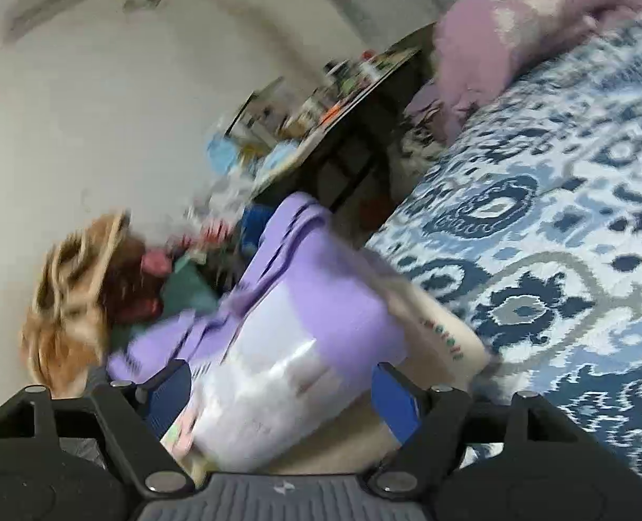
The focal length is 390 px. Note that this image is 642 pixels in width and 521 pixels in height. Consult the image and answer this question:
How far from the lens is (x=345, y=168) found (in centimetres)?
189.8

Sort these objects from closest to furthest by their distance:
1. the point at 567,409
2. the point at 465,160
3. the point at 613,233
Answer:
1. the point at 567,409
2. the point at 613,233
3. the point at 465,160

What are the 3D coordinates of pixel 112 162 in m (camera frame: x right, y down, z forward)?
(-0.813, -0.398, 1.367)

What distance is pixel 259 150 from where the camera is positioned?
147.7 centimetres

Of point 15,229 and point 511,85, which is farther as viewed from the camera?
point 15,229

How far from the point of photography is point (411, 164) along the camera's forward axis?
1491mm

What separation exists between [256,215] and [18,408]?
1.13 metres

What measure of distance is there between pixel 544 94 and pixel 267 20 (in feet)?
5.21

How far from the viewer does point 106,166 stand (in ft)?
4.44

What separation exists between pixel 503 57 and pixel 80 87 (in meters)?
1.58

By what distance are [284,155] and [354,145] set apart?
814mm

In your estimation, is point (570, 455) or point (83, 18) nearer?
point (570, 455)

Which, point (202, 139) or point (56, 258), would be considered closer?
point (56, 258)

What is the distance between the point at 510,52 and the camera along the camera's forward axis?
0.74m

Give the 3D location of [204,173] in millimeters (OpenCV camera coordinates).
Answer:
(-468, -357, 1534)

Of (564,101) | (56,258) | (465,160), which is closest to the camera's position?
(564,101)

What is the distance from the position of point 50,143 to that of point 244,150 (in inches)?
31.74

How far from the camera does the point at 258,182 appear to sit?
4.079 feet

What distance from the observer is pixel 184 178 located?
1493mm

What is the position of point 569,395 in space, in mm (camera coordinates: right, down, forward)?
(177, 91, 225)

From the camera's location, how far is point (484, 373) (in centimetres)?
30.4

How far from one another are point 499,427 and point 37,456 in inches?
3.67

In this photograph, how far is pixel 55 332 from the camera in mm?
942
